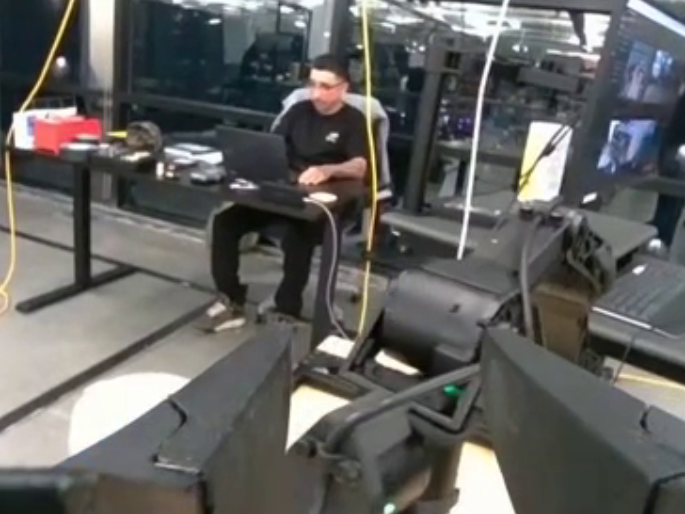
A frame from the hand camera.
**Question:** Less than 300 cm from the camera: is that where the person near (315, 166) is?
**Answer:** yes

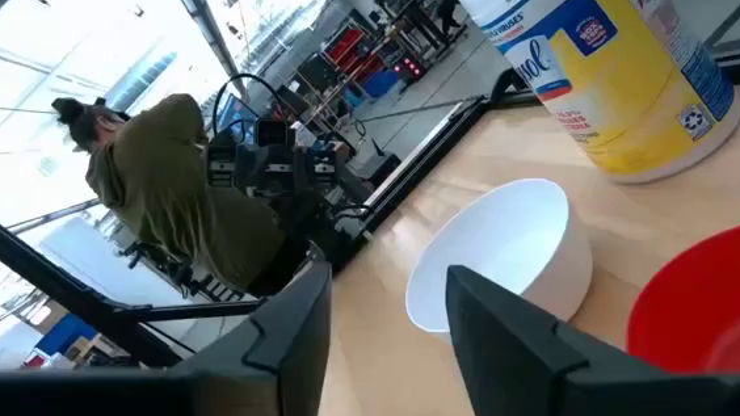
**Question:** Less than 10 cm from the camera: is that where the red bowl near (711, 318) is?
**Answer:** no

